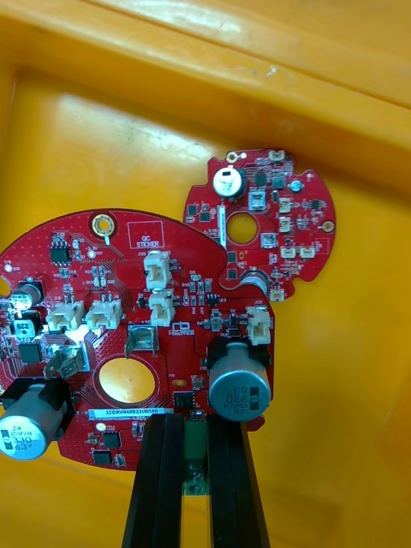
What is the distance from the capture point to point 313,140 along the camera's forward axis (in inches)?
6.58

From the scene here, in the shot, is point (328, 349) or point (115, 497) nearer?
point (328, 349)

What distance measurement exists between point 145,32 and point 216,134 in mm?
75

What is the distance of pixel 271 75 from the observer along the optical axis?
137mm

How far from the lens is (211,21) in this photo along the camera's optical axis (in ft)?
0.44

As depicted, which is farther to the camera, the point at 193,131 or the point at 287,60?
the point at 193,131

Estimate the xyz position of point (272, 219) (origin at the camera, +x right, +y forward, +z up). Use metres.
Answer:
(0.045, 0.200, 0.027)

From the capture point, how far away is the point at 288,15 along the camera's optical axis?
0.13 m

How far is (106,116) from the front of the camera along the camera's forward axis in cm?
20.6

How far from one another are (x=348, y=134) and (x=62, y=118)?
166 millimetres

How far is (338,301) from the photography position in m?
0.22

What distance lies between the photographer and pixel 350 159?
6.95 inches

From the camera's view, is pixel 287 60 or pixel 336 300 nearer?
pixel 287 60

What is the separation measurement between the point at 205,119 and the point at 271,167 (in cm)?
4.6

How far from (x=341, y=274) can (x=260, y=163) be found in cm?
8.7

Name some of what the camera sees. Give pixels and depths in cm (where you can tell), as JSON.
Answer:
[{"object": "large red circuit board", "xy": [128, 343]}, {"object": "smaller circuit board", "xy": [265, 223], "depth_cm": 20.1}]

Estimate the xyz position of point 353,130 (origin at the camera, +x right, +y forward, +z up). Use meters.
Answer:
(0.066, 0.141, 0.057)

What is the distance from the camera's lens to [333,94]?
0.450ft
